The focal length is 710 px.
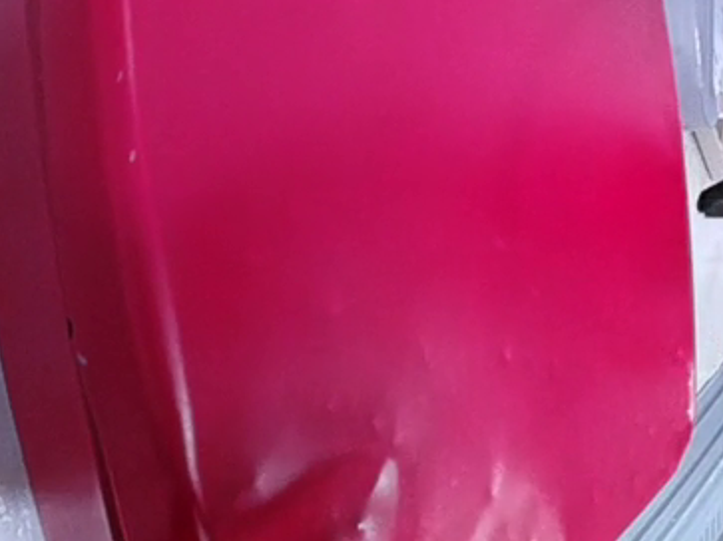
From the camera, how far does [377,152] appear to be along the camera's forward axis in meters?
0.106

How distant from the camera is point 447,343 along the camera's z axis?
11.6 cm

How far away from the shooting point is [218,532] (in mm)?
83

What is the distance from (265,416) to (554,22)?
103 mm

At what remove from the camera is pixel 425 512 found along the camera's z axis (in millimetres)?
112

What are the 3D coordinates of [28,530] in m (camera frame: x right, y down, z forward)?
(-0.072, 0.057, 0.135)

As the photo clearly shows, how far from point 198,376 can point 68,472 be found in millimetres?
42

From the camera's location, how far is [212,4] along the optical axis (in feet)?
0.280

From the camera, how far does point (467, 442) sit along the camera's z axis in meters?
0.120

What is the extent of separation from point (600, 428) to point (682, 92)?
9.83 inches

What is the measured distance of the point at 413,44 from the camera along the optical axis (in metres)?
0.111

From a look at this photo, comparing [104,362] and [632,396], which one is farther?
[632,396]

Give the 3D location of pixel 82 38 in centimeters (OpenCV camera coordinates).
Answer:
(-3.3, -2.8, 7.6)

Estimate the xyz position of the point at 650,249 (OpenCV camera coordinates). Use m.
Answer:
(0.076, -0.005, 0.175)

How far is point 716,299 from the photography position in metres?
0.391

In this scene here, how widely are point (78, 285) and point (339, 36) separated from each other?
0.051m

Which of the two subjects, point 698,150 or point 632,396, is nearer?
point 632,396

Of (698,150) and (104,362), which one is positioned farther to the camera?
(698,150)

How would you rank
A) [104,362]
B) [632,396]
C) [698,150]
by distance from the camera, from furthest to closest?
[698,150], [632,396], [104,362]

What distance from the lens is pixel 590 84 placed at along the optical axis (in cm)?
15.1

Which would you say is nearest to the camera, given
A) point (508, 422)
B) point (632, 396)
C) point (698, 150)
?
point (508, 422)

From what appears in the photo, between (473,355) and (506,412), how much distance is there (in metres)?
0.017

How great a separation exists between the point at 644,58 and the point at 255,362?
0.460 feet
